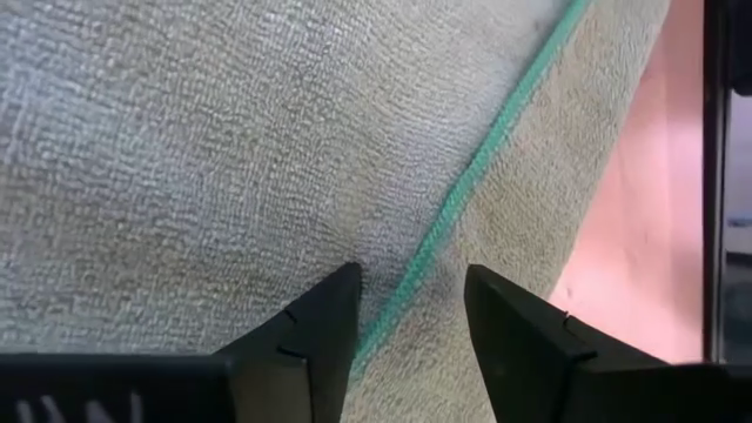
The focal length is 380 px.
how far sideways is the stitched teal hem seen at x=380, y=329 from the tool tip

I'd say 0.010 meters left.

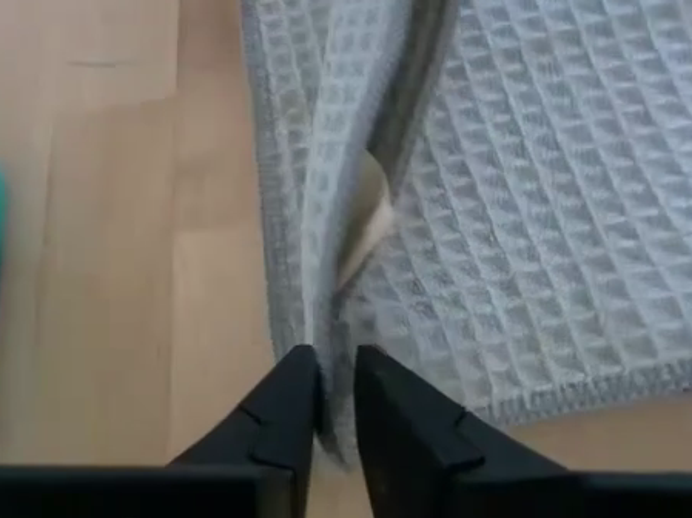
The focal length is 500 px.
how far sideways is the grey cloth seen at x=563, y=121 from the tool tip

I'd say 0.061 meters right.

